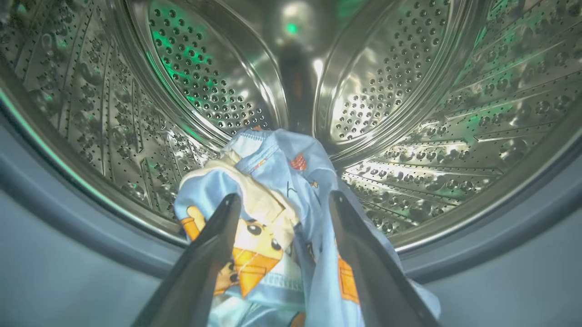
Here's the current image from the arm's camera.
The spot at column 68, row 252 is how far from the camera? 105 mm
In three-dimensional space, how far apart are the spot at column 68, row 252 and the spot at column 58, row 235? 10 mm
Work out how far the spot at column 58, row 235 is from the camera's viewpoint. 105 mm
